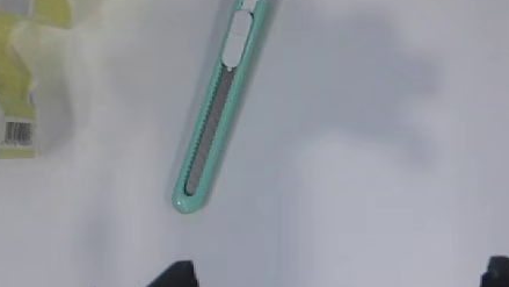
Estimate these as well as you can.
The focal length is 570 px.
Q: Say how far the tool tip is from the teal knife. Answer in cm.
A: 18.0 cm.
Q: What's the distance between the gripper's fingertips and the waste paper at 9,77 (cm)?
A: 23.1 cm.
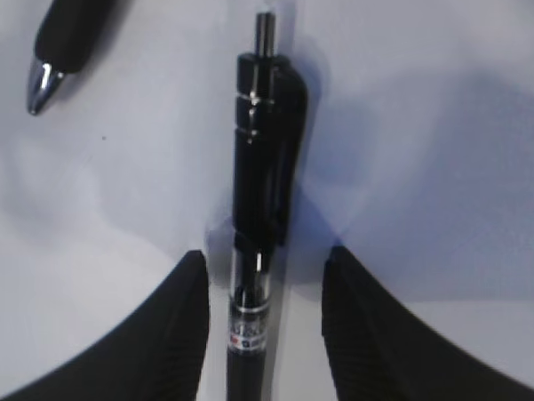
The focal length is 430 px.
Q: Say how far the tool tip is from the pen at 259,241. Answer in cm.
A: 1.6 cm.
